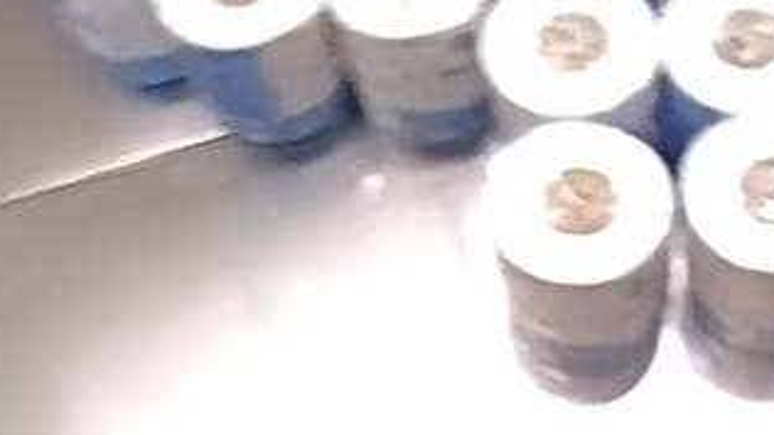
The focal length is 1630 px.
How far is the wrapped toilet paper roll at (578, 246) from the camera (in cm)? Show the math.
Opposite edges: (578, 122), (580, 403)
Actual size: about 16.0 cm
Size in the image = sqrt((580 - 578)^2 + (403 - 122)^2) = 281 px
Distance = focal length * actual size / size in the image = 1630 * 16.0 / 281 = 92.8 cm
